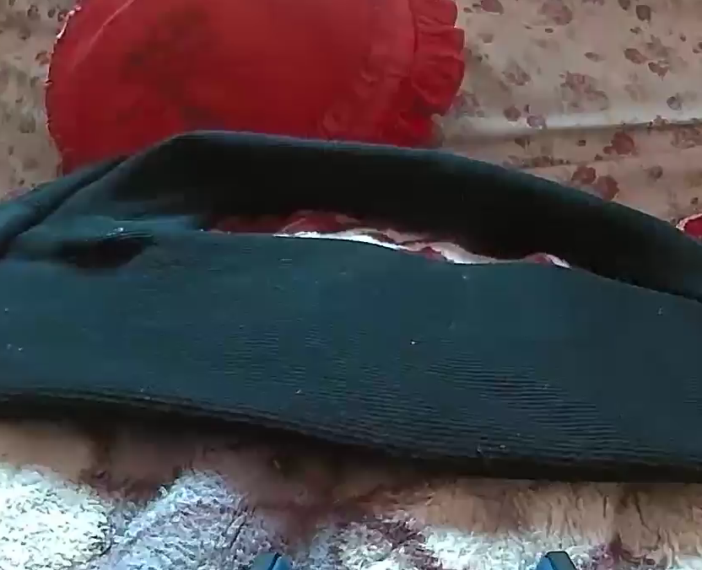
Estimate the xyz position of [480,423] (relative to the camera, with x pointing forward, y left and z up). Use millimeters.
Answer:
(124, -32, -34)

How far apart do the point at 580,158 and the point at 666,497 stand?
1.316 ft

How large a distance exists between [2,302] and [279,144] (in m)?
0.163

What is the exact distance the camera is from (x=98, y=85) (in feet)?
1.448

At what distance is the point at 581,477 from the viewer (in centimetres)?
11.5

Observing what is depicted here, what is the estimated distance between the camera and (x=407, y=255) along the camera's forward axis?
21.1 centimetres

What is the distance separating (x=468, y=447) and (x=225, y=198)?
22.4cm

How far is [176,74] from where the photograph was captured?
0.424 meters

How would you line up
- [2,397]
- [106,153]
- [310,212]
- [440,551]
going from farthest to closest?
[106,153] > [310,212] > [2,397] > [440,551]

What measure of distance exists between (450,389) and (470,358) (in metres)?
0.017

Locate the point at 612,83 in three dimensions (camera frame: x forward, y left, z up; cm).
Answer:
(45.2, -24.8, 22.1)

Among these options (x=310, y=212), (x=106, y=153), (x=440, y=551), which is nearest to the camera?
(x=440, y=551)

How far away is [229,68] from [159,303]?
0.307 m

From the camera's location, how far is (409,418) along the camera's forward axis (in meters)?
0.126

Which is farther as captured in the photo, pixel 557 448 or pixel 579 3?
pixel 579 3

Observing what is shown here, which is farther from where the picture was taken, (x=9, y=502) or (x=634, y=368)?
(x=634, y=368)

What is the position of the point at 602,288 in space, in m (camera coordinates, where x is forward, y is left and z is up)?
(0.192, -0.099, 0.003)

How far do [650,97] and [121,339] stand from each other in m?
0.508

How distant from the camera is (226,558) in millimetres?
107

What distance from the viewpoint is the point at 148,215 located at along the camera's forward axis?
0.916 ft

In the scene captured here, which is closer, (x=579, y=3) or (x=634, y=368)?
(x=634, y=368)

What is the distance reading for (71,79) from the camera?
0.450 metres

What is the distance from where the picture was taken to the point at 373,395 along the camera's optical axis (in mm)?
134
